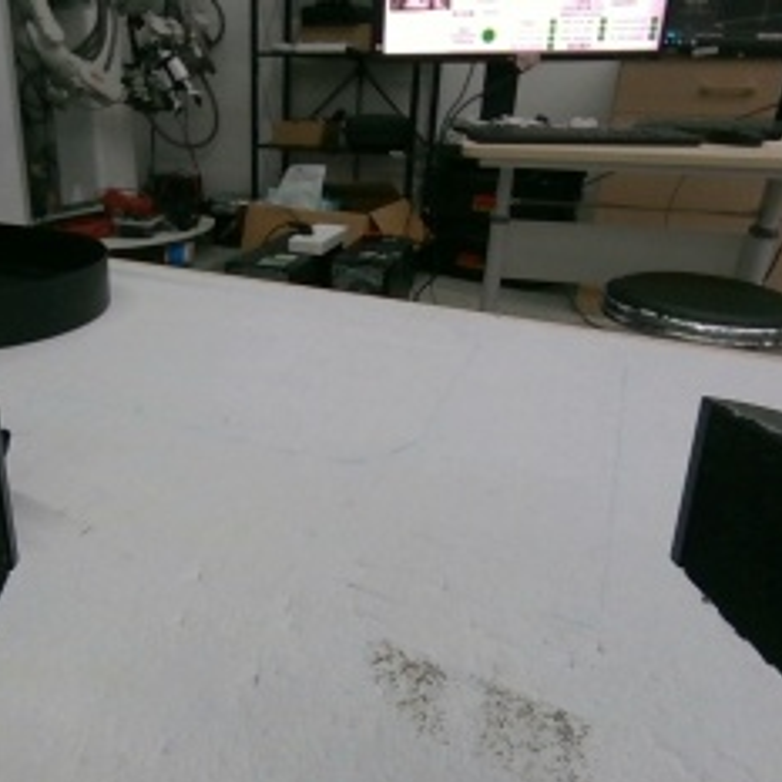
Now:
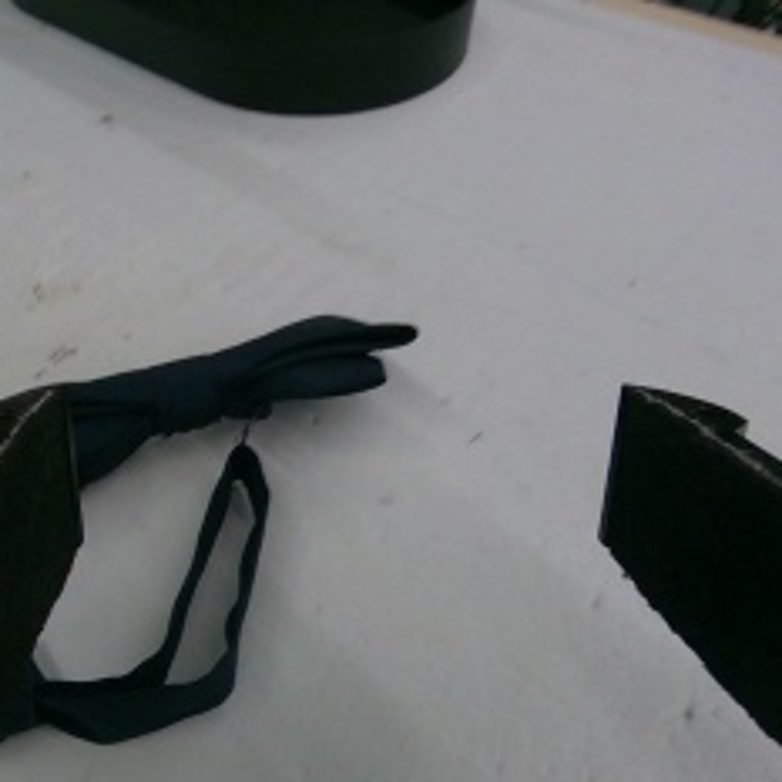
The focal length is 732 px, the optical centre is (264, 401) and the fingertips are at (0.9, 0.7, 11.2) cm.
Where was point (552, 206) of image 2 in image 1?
[167, 384]
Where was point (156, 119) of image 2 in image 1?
out of view
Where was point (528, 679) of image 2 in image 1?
[117, 686]
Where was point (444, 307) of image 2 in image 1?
[70, 453]
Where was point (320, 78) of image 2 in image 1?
out of view
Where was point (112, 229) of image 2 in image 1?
out of view
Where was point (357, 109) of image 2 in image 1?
[12, 343]
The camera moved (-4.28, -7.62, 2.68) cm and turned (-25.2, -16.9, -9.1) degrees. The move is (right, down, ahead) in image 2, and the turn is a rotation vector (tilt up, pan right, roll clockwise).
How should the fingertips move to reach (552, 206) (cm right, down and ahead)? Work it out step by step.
In image 1: (167, 384)
Lens distortion: small
Without the rotation = (167, 384) rotated by (25.2, 16.9, 9.1) degrees = (422, 34)
Parallax in y = 34 - 206 = -172 px
Pixels from centre = 34 - 401 = -367 px
Depth = (focal length * move down - pixels from centre * move ahead) / parallax = (732 * (-7.62) - (-367) * 2.68) / (-172) = (-5577.84 - (-983.56)) / (-172) = -4594.28 / (-172) = 26.7 cm
Right of the camera = (x - centre x) * depth / focal length = (552 - 264) * 26.7 / 732 = 10.5 cm
Down from the camera = (y - centre y) * depth / focal length = (206 - 401) * 26.7 / 732 = -7.1 cm
Offset = (right, down, depth) - fingertips = (10.5, -7.1, 26.7) - (0.9, 0.7, 11.2) = (9.6, -7.8, 15.5) cm
Between the fingers? no
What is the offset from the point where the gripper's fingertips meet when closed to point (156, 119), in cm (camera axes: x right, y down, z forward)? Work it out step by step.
In image 1: out of view, so can't triangulate
Estimated depth ~ 32.4 cm
Right of the camera = (x - centre x) * depth / focal length = (156 - 264) * 32.4 / 732 = -4.8 cm
Down from the camera = (y - centre y) * depth / focal length = (119 - 401) * 32.4 / 732 = -12.5 cm
Offset = (right, down, depth) - fingertips = (-4.8, -12.5, 32.4) - (0.9, 0.7, 11.2) = (-5.7, -13.2, 21.2) cm
Between the fingers? no
